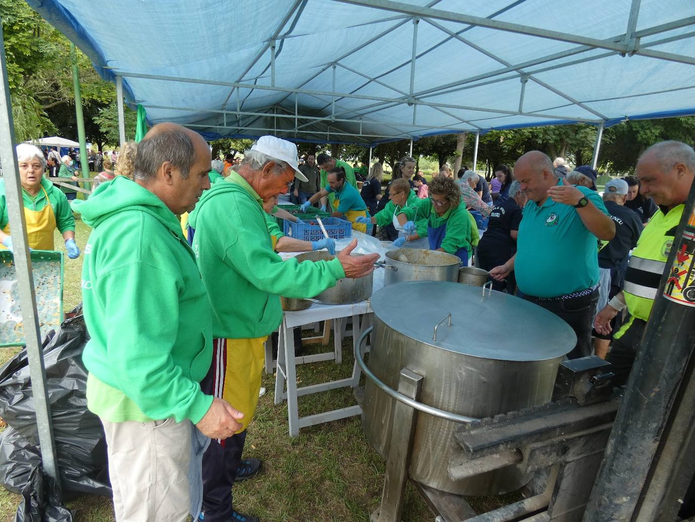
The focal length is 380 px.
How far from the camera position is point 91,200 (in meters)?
1.08

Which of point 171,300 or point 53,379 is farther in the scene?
point 53,379

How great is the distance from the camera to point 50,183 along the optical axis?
3178mm

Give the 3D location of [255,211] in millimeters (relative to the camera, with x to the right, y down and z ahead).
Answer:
(-388, -206, 1594)

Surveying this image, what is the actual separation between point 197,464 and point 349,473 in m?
1.21

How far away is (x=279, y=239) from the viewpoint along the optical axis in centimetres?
304

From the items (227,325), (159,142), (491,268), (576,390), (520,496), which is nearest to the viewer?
(576,390)

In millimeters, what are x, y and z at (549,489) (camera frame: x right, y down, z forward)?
(560, 634, 1055)

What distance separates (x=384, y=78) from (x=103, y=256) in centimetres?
655

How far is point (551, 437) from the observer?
0.86 metres

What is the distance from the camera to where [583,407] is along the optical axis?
0.94 m

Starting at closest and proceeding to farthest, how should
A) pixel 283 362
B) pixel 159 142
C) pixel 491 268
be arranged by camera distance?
pixel 159 142 → pixel 283 362 → pixel 491 268

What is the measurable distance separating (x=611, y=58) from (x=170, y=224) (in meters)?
5.36

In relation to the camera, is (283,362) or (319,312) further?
(283,362)

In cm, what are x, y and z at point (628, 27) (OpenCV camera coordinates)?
(199, -165, 268)

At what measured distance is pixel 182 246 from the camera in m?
1.23

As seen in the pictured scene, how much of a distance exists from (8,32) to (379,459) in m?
12.9

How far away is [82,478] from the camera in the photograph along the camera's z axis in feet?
6.35

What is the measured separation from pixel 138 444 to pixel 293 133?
1432 cm

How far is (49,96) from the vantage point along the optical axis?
15.6m

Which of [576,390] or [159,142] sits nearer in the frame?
[576,390]

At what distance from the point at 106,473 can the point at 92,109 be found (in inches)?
1195

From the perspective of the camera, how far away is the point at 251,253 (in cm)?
148
